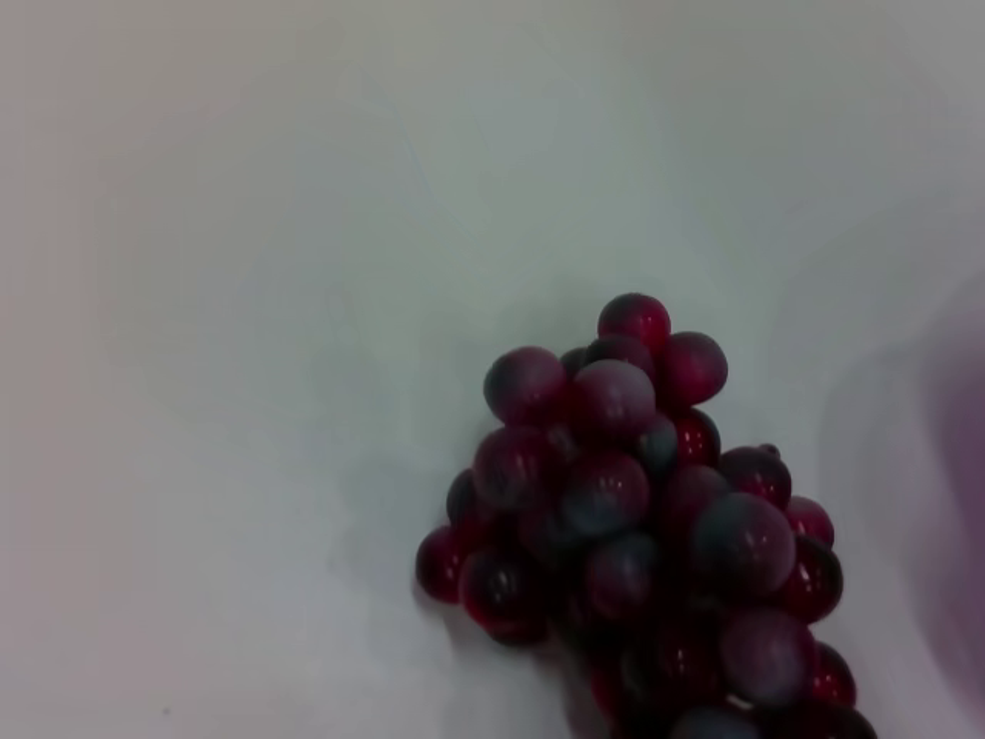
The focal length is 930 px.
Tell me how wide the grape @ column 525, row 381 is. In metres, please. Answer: About 0.018 m, judging by the image.
